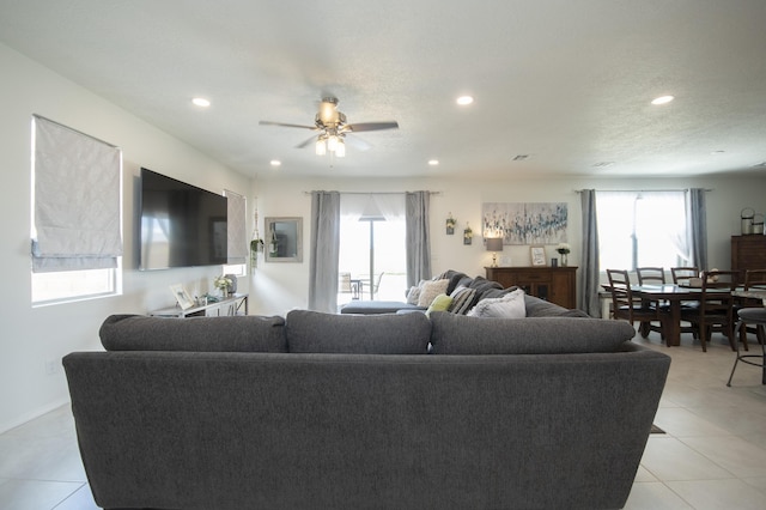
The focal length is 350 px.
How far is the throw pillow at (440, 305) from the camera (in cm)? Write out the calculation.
Edge pixels: (425, 313), (452, 297)
True span ≈ 30.7 cm
Apparent span = √((452 - 425)² + (313 - 297)²) = 31 px
Distance = focal length · true span / apparent span = 350 · 30.7 / 31 = 346.6 cm
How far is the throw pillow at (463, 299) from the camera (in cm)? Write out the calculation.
Edge pixels: (467, 287), (459, 314)
True span ≈ 26.8 cm
Apparent span = √((467 - 459)² + (314 - 287)²) = 28 px
Distance = focal length · true span / apparent span = 350 · 26.8 / 28 = 335.0 cm
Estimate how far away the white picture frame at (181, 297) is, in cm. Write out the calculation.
Edge pixels: (176, 284), (188, 309)
True span ≈ 30.9 cm
Apparent span = √((188 - 176)² + (309 - 284)²) = 28 px
Distance = focal length · true span / apparent span = 350 · 30.9 / 28 = 386.2 cm
